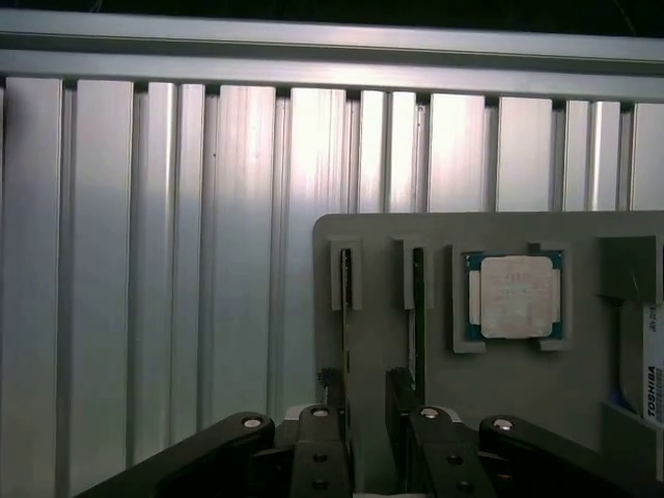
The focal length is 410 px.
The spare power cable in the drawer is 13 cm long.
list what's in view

gripper, grey tray, CPU, two thin upright boards, Toshiba-labelled part, ribbed metal surface

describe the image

A black two-fingered gripper is over a grey tray holding a CPU, two thin upright boards and a Toshiba-labelled part, on a ribbed metal surface.

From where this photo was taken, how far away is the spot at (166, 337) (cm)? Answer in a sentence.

The spot at (166, 337) lies at roughly 22.9 cm from the camera.

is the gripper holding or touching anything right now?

It's around the thin upright boards in the grey tray, but I can't tell from this view whether it's touching or gripping one.

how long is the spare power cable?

The spare power cable is 13 cm long.

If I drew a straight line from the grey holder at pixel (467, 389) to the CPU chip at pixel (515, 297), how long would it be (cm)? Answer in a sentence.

As the crow flies, the grey holder at pixel (467, 389) to the CPU chip at pixel (515, 297) is 5.8 cm.

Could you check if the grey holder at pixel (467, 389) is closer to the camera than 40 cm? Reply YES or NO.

YES

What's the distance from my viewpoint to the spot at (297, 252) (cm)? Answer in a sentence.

In this image, the depth of the spot at (297, 252) is roughly 23.0 cm.

